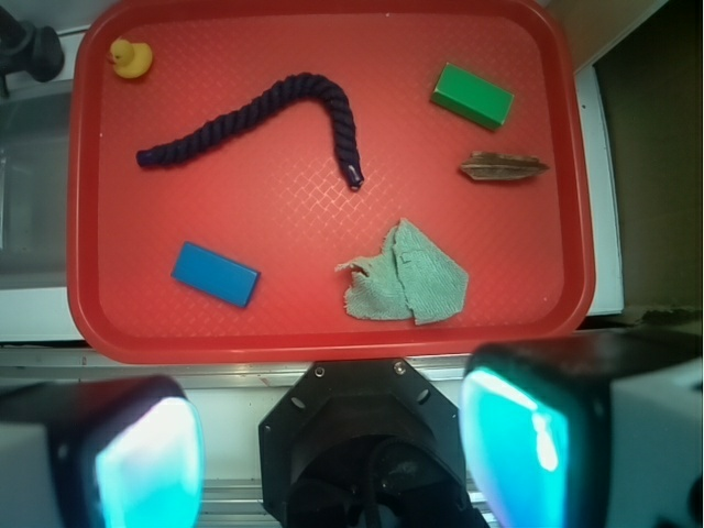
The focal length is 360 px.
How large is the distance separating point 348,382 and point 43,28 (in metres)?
0.396

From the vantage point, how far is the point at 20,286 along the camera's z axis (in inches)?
11.05

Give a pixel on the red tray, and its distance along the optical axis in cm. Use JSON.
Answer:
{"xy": [88, 165], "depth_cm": 27.7}

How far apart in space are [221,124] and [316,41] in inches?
4.27

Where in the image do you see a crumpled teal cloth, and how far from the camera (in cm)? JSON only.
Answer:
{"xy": [404, 277], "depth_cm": 27.6}

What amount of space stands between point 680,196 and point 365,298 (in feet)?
0.805

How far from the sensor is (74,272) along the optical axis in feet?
0.873

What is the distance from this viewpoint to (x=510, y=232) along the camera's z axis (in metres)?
0.289

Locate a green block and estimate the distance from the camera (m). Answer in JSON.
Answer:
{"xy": [473, 94], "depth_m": 0.284}

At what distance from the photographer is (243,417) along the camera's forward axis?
0.278m

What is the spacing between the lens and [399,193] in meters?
0.288

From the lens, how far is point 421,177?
0.949ft

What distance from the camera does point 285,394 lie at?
11.00 inches

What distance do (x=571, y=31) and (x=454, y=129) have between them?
5.31 inches

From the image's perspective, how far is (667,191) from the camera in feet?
0.825

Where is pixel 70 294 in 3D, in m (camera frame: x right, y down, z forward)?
(-0.201, 0.019, 0.266)

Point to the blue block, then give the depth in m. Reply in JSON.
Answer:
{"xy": [217, 272], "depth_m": 0.271}

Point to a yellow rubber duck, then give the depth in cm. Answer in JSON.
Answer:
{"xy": [132, 58], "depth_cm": 27.5}

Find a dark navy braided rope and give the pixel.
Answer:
(264, 117)

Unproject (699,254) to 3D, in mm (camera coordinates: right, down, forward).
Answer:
(259, -10, 230)

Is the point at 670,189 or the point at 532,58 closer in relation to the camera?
the point at 670,189
